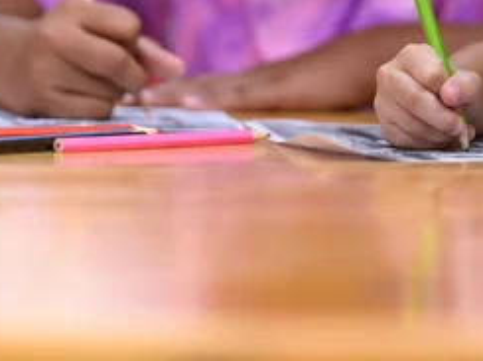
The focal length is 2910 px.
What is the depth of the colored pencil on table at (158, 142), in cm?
126.8
